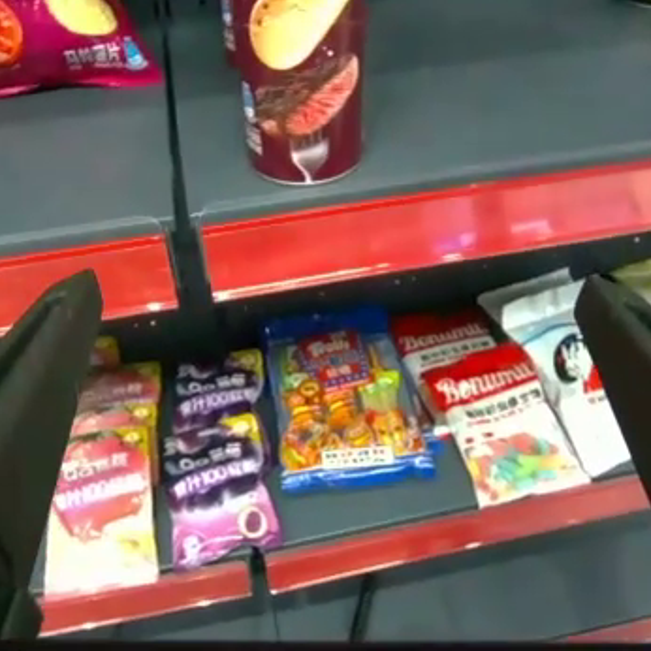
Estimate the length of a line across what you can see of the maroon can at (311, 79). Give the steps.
Actual span ≈ 6.0 cm
Opposite edges: (241, 79), (362, 79)
Span in pixels = 362 - 241 = 121 px
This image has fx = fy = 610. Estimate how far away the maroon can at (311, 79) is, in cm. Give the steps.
Distance from the camera = focal length * actual span / span in pixels = 610 * 6.0 / 121 = 30.2 cm
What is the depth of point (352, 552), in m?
0.625
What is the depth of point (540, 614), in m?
0.944
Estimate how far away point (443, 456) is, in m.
0.666
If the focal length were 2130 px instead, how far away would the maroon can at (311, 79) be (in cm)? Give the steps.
Distance from the camera = focal length * actual span / span in pixels = 2130 * 6.0 / 121 = 105.6 cm
